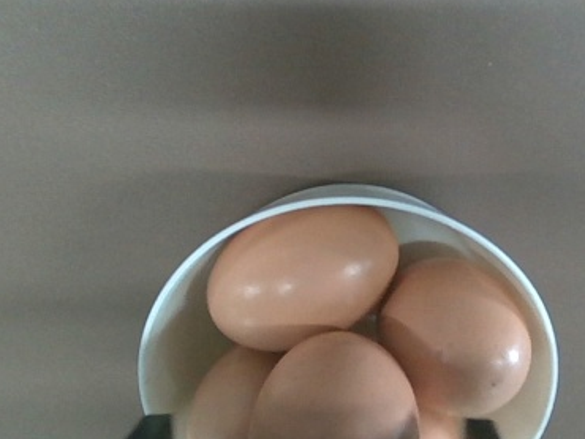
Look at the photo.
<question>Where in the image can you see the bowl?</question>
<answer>(173,327)</answer>
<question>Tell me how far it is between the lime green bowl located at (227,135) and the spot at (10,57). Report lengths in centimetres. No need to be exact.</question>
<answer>This photo doesn't show any lime green bowl.</answer>
